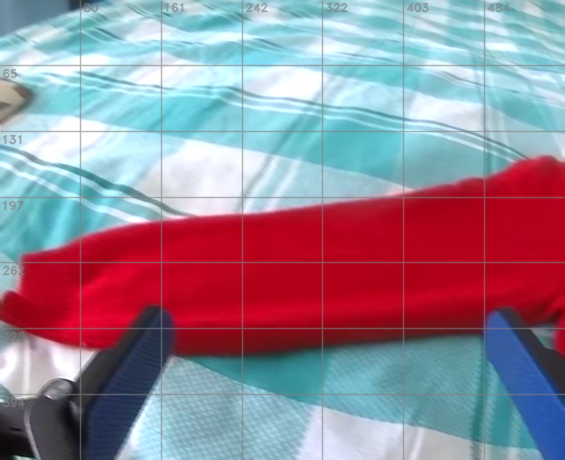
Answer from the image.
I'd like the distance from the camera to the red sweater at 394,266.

20.7 cm

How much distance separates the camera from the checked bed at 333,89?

37.8 cm

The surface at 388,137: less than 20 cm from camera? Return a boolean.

false

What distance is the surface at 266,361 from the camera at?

17.3 cm

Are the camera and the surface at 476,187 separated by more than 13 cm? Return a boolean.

true

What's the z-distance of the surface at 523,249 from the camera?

20.9 cm

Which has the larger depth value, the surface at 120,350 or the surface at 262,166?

the surface at 262,166

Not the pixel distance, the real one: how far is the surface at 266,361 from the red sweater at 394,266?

8.9 cm

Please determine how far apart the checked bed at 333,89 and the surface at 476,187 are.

19.5 cm

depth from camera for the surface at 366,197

25.7 cm

